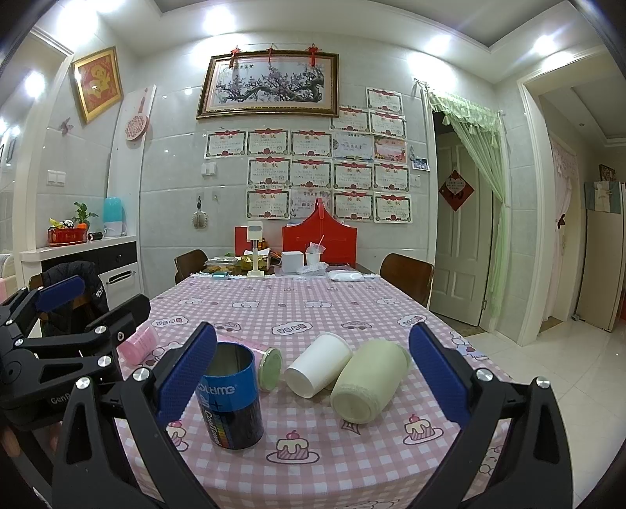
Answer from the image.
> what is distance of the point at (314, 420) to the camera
0.25m.
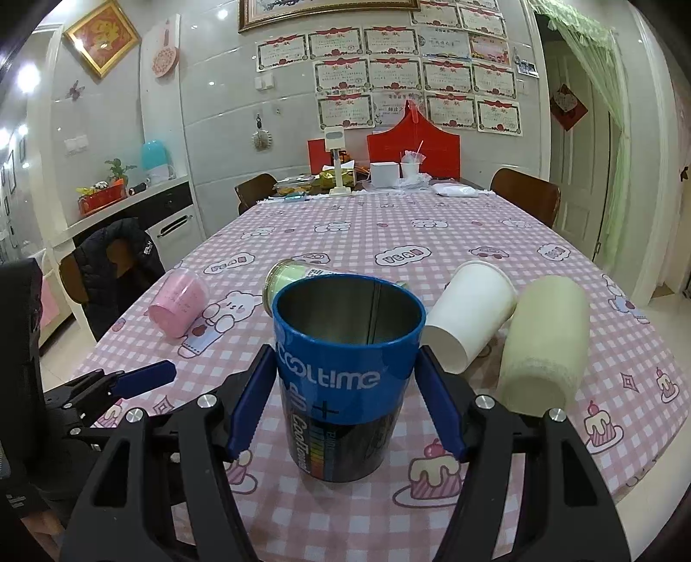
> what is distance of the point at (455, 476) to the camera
0.13m.
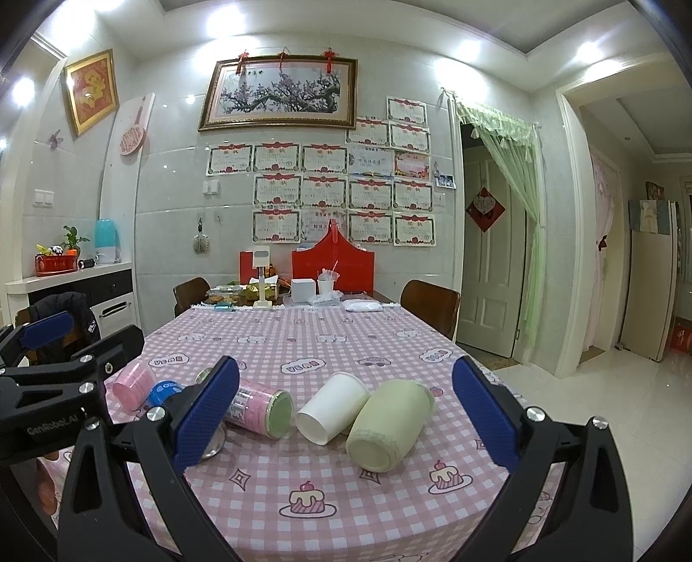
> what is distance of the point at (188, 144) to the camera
1.29m.
